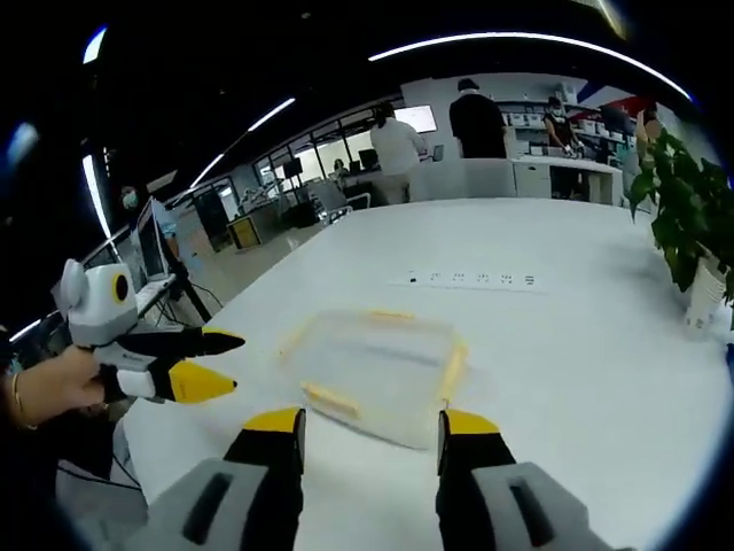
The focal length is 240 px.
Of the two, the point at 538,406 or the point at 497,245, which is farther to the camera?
the point at 497,245

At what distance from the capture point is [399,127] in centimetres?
160.3

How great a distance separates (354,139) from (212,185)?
3590mm

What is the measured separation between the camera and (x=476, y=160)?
2.452 ft

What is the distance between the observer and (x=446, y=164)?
0.810 metres

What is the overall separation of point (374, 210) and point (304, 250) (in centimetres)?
40.8

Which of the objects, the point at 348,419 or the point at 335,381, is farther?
the point at 335,381

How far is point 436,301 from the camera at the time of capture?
370mm

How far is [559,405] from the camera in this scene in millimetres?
168

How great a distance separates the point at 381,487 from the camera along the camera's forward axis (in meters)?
0.164

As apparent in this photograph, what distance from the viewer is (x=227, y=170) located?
15.184 feet

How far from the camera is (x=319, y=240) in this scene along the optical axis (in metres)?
0.845

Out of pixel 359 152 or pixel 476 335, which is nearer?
pixel 476 335

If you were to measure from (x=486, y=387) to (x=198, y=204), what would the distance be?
248.77 inches

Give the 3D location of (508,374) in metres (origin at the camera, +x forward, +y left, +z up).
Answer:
(0.223, -0.152, -0.088)

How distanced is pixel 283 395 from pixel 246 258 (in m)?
4.007

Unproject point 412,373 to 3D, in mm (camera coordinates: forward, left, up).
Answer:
(268, -50, -92)

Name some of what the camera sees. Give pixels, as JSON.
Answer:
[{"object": "plant", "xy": [688, 218]}]
